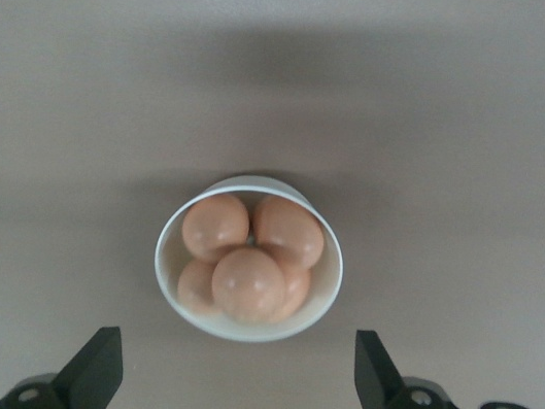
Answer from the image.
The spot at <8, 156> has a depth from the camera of 0.273m.
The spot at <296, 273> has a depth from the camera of 0.263m.
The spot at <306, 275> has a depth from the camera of 0.268m.
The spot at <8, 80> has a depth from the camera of 0.250m.
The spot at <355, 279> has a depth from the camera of 0.316m.
